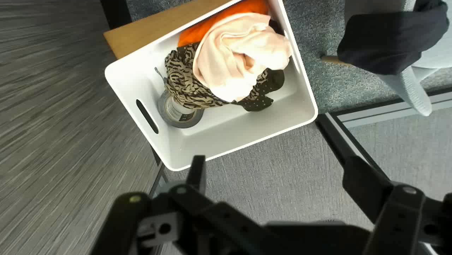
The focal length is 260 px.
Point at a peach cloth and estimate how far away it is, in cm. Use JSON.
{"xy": [242, 48], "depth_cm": 51.7}
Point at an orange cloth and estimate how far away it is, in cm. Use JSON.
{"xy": [192, 34], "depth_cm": 59.6}
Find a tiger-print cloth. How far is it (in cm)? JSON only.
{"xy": [192, 95], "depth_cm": 64.3}
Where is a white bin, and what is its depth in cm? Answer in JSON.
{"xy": [231, 128], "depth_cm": 71.0}
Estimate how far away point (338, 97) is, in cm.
141.9
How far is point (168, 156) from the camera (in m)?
0.689
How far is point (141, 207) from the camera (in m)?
0.102
